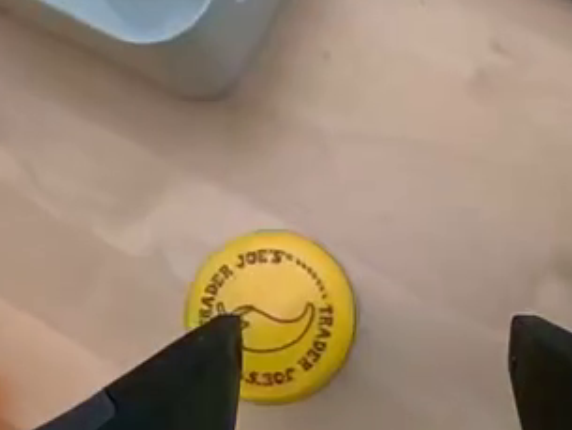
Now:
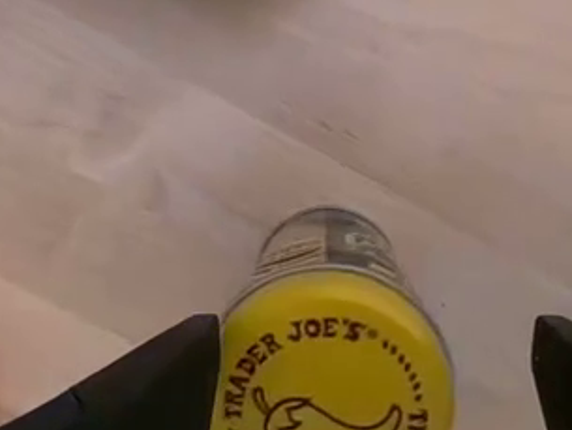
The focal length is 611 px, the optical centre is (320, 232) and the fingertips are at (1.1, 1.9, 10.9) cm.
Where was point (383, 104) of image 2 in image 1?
[332, 187]
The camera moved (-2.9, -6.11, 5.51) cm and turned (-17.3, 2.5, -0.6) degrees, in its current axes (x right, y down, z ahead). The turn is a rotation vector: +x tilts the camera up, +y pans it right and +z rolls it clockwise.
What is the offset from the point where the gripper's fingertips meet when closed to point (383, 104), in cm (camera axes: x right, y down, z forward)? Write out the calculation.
In image 1: (332, 187)
Lens distortion: small
Without the rotation = (332, 187) rotated by (17.3, -2.5, 0.6) degrees = (307, -9)
Parallax in y = -9 - 104 = -113 px
Pixels from centre = -9 - 232 = -241 px
Depth = (focal length · move down - pixels from centre · move ahead) / parallax = (611 · (-6.11) - (-241) · 5.51) / (-113) = (-3733.21 - (-1327.91)) / (-113) = -2405.3 / (-113) = 21.3 cm
Right of the camera = (x - centre x) · depth / focal length = (383 - 320) · 21.3 / 611 = 2.2 cm
Down from the camera = (y - centre y) · depth / focal length = (104 - 232) · 21.3 / 611 = -4.5 cm
Offset = (right, down, depth) - fingertips = (2.2, -4.5, 21.3) - (1.1, 1.9, 10.9) = (1.1, -6.4, 10.4) cm
Would the fingertips close on that exact spot? no
